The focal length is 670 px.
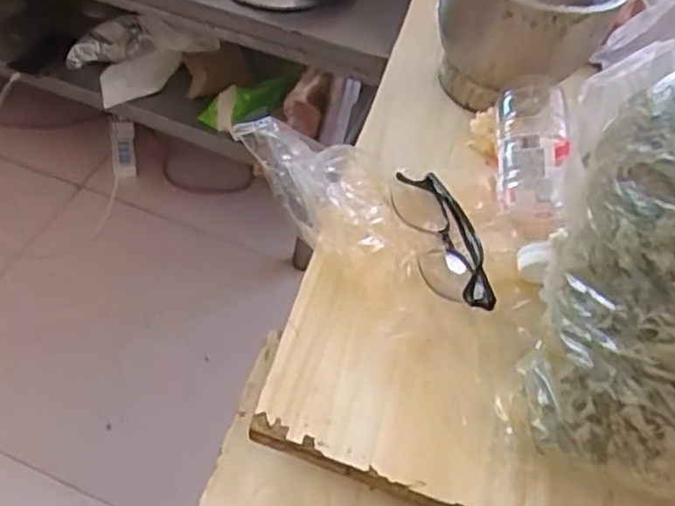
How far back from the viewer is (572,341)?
1.244ft

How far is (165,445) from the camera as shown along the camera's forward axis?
1.178m

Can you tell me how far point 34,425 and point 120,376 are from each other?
174 millimetres

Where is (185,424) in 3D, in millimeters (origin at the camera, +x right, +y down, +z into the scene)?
(-278, 310, 1213)

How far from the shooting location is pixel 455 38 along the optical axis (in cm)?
62.3

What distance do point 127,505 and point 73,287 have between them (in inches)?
18.48

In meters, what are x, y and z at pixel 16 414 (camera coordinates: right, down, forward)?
(-0.567, 0.285, 1.142)

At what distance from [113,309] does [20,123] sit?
60.3cm

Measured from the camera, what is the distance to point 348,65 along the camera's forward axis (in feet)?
3.418

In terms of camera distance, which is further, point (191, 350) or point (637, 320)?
point (191, 350)

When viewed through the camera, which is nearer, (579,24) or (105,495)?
(579,24)

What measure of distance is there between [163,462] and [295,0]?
79.5cm

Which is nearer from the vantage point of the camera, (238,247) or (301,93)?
(301,93)

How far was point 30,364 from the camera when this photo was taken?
120.9 centimetres

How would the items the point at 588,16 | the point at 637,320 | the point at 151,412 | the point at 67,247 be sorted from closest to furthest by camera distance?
1. the point at 637,320
2. the point at 588,16
3. the point at 151,412
4. the point at 67,247

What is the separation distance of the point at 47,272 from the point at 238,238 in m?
0.429

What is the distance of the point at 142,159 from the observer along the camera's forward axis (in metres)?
1.578

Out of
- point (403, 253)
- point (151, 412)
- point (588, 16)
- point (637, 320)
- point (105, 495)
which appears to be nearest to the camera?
point (637, 320)

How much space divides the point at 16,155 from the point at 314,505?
1.377 m

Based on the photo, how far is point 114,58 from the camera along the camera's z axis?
1301mm

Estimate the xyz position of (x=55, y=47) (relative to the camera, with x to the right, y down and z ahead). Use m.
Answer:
(-0.584, -0.425, 1.315)

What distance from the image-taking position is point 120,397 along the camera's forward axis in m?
1.222

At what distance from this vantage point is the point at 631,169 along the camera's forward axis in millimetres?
380
